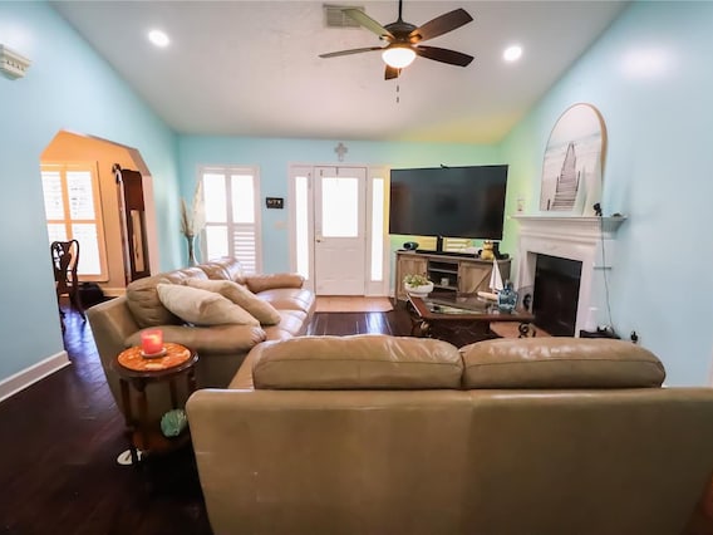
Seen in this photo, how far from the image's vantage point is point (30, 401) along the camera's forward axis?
2386mm

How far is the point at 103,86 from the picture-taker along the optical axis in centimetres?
343

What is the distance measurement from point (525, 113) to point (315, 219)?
10.6 feet

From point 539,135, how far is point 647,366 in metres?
3.77

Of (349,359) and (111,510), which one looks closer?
(349,359)

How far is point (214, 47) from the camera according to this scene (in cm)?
328

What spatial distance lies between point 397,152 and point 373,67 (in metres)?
1.73

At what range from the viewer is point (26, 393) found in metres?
2.48

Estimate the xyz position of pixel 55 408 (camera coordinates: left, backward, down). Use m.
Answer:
(1.97, -2.30, 0.93)

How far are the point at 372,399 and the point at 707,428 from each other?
107cm

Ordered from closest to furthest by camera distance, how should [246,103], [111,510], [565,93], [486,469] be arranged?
1. [486,469]
2. [111,510]
3. [565,93]
4. [246,103]

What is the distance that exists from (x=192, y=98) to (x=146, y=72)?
53cm

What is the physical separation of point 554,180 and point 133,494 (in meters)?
4.31

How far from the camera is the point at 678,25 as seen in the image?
7.49 feet

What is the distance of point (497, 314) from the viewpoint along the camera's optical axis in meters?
2.79

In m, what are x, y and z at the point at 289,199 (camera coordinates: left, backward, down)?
(1.01, -5.21, -1.05)

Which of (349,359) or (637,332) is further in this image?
(637,332)

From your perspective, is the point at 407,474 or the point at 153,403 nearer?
the point at 407,474

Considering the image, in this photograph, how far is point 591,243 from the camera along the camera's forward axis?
2982 millimetres

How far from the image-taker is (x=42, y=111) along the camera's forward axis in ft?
8.88

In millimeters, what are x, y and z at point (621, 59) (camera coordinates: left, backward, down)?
(-2291, -2795, -1786)

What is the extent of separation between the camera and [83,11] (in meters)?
2.87

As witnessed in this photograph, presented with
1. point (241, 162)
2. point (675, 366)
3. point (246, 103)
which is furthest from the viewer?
point (241, 162)
